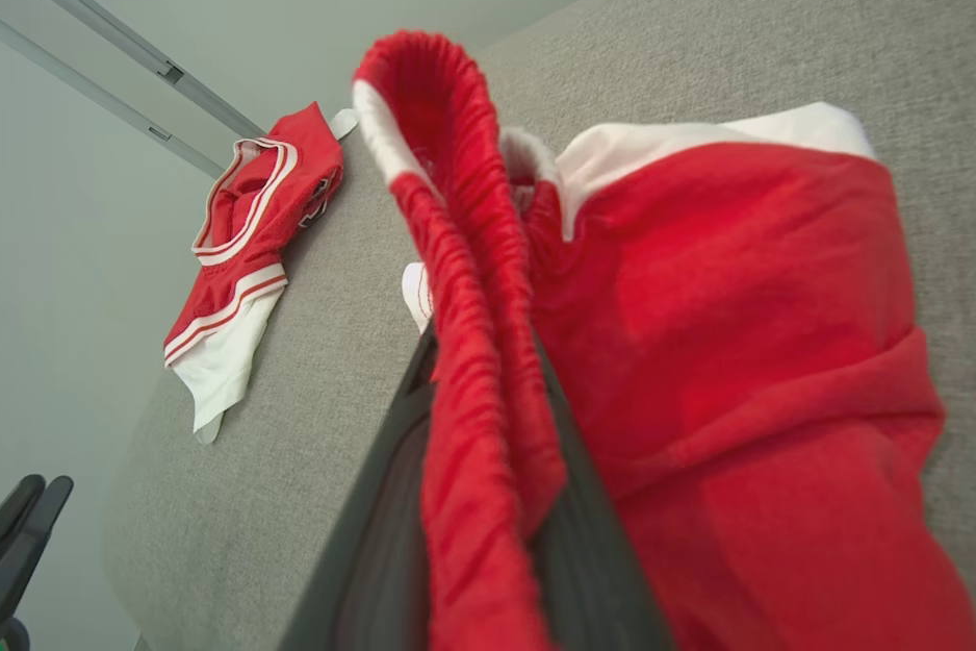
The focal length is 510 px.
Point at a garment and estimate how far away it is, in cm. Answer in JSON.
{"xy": [273, 191], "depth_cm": 38.2}
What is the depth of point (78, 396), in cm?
70.1
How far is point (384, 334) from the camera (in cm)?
25.6
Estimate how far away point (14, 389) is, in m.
0.658
